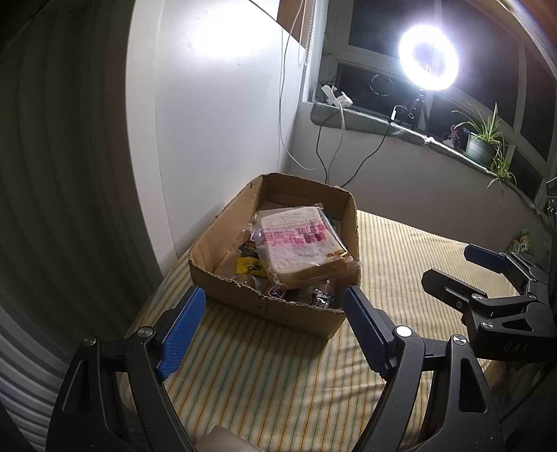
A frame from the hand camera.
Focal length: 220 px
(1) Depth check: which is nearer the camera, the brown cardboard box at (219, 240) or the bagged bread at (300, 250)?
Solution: The bagged bread is nearer.
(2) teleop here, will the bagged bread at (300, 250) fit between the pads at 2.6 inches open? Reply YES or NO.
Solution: NO
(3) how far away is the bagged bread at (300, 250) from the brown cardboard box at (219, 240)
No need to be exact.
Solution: Somewhere around 0.11 meters.
